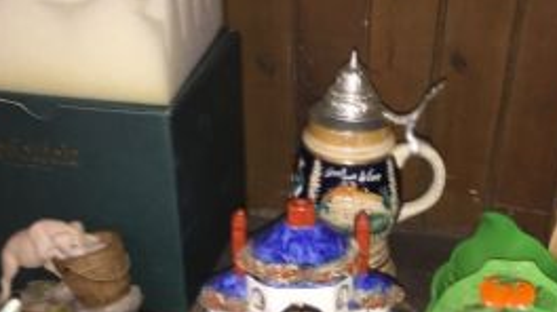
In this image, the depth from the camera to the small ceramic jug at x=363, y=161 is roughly 1.122 m.
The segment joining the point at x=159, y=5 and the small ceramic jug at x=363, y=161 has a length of 0.202 m.
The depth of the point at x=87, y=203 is 1.125 m.
